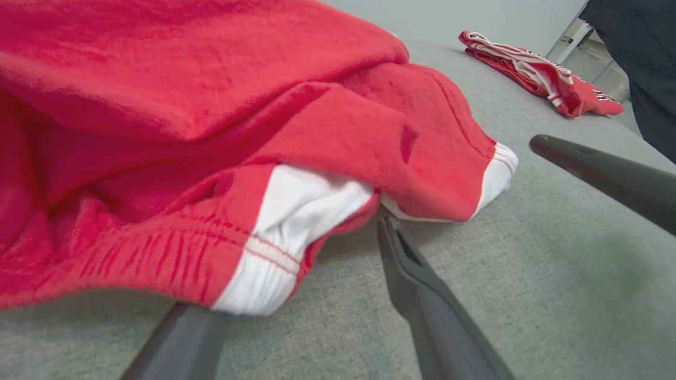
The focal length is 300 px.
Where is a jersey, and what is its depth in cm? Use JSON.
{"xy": [536, 73], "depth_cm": 35.3}
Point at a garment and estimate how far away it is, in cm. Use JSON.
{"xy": [159, 122], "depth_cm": 8.6}
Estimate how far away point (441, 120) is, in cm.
15.8
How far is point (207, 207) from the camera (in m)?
0.080
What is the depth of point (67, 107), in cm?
8.1
